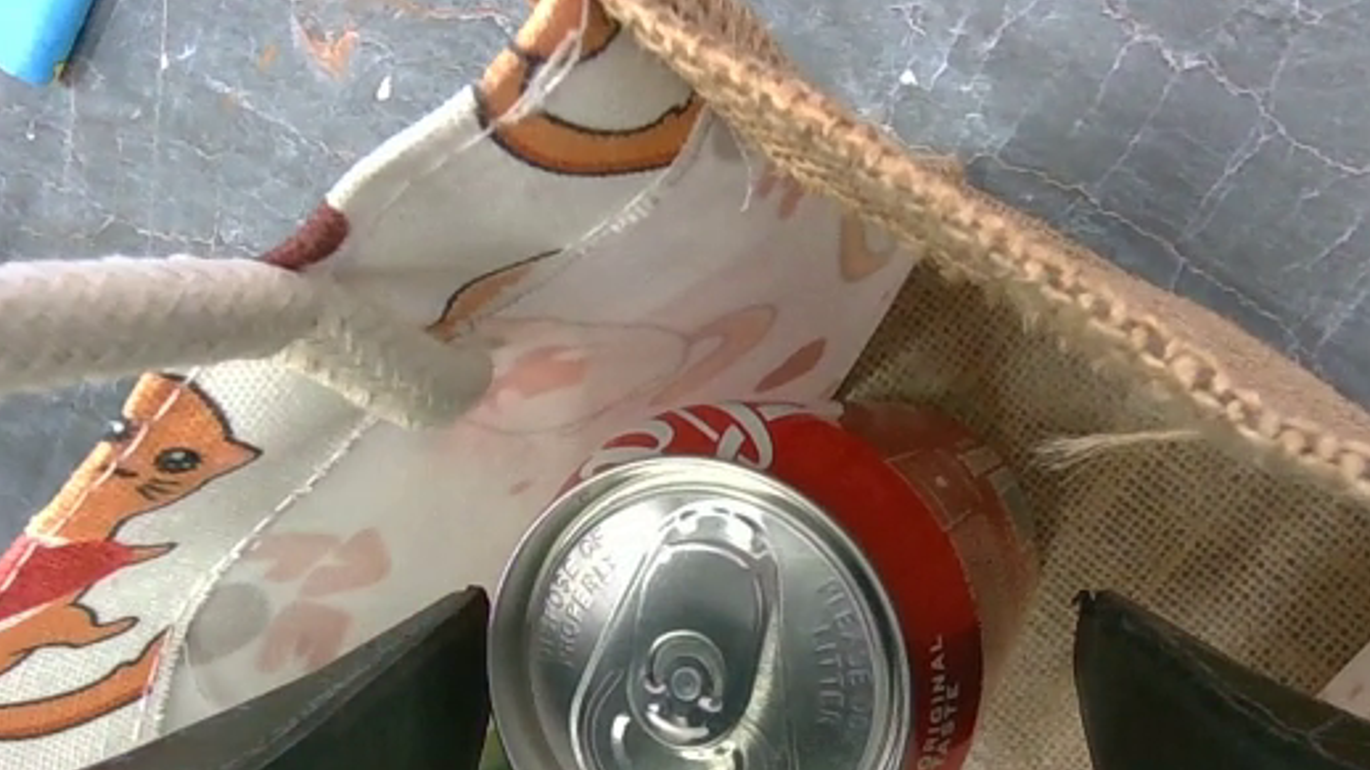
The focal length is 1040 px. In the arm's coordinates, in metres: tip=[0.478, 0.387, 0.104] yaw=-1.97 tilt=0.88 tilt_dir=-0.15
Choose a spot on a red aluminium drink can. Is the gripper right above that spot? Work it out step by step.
Red aluminium drink can: pixel (741, 678)
Going straight down, the gripper lands at: (780, 625)
Offset right in the picture ≈ 0.006 m, after correcting for the viewing angle (in raw pixels, the point is left of the landing spot)
Offset up in the picture ≈ -0.001 m
Picture right, in the arm's axes = (cos(yaw), sin(yaw)) = (cos(-1.97), sin(-1.97)) = (-0.389, -0.921)
Picture up, in the arm's axes = (-sin(yaw), cos(yaw)) = (0.921, -0.389)
Move = offset right × picture right + offset up × picture up = 0.006 × (-0.389, -0.921) + (-0.001) × (0.921, -0.389) = (-0.003, -0.005) m
New position = tip + move = (0.478, 0.387) + (-0.003, -0.005) = (0.475, 0.382) m
Distance to move = √((-0.003)² + (-0.005)²) = 0.006 m
Lined up (within 0.02 m)? 0.006 < 0.02, so yes
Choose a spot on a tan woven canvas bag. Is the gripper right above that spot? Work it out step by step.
Tan woven canvas bag: pixel (1220, 400)
Going straight down, the gripper lands at: (780, 625)
Offset right in the picture ≈ 0.051 m
Offset up in the picture ≈ 0.028 m
Picture right, in the arm's axes = (cos(yaw), sin(yaw)) = (cos(-1.97), sin(-1.97)) = (-0.389, -0.921)
Picture up, in the arm's axes = (-sin(yaw), cos(yaw)) = (0.921, -0.389)
Move = offset right × picture right + offset up × picture up = 0.051 × (-0.389, -0.921) + 0.028 × (0.921, -0.389) = (0.006, -0.058) m
New position = tip + move = (0.478, 0.387) + (0.006, -0.058) = (0.484, 0.329) m
Distance to move = √(0.006² + (-0.058)²) = 0.058 m
Lined up (within 0.02 m)? 0.058 ≥ 0.02, so no
